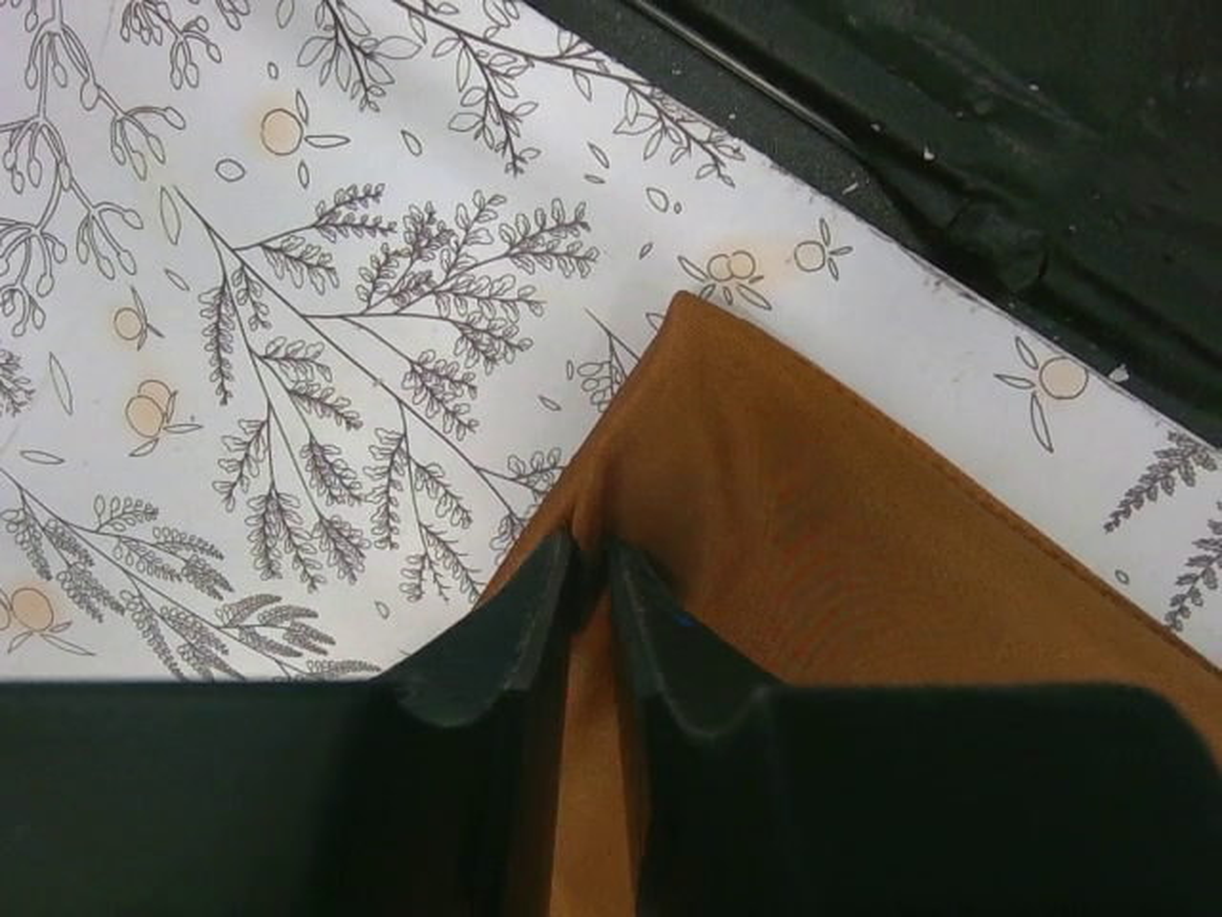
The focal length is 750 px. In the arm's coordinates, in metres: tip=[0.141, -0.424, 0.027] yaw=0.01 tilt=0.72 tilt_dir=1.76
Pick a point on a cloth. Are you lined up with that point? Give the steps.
Cloth: at (808, 526)
Spot straight below the gripper: (589, 555)
Gap right in the picture: about 0.042 m
Gap up in the picture: about 0.008 m
Picture right, in the arm's axes = (cos(yaw), sin(yaw)) = (cos(0.01), sin(0.01)) = (1.000, 0.010)
Picture up, in the arm's axes = (-sin(yaw), cos(yaw)) = (-0.010, 1.000)
Move = gap right * picture right + gap up * picture up = 0.042 * (1.000, 0.010) + 0.008 * (-0.010, 1.000) = (0.042, 0.008) m
New position = tip + move = (0.141, -0.424) + (0.042, 0.008) = (0.183, -0.416) m
Distance to move = sqrt(0.042^2 + 0.008^2) = 0.043 m
Lined up (within 0.02 m)? 0.043 >= 0.02, so no
